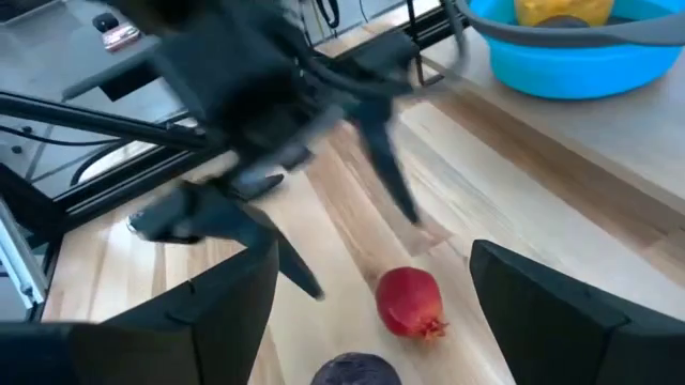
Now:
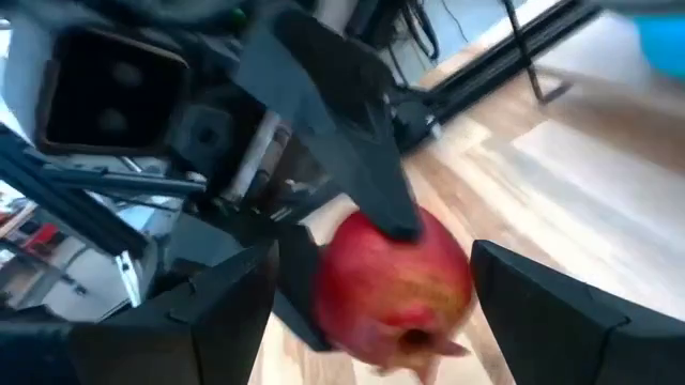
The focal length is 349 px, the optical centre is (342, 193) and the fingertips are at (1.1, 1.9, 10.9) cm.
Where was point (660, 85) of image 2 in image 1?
[498, 89]
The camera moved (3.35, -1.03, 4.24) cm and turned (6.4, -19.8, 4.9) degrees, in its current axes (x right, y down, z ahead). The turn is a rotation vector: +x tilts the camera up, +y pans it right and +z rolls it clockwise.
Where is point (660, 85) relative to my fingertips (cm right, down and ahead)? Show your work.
Match in image 1: (498, 89)
Lens distortion: small
Corrected for the turn = (498, 89) rotated by (-6.4, 19.8, -4.9) degrees = (657, 88)
Disparity in x = 657 − 660 = -3 px, too small to triangulate
Estimated depth ≈ 23.2 cm
Right of the camera ≈ 21.4 cm
Down from the camera ≈ -7.3 cm
From the fingertips = (right, down, depth) − fingertips = (21.4, -7.3, 23.2) − (1.1, 1.9, 10.9) = (20.3, -9.2, 12.3) cm
Would the fingertips close on that exact spot? no
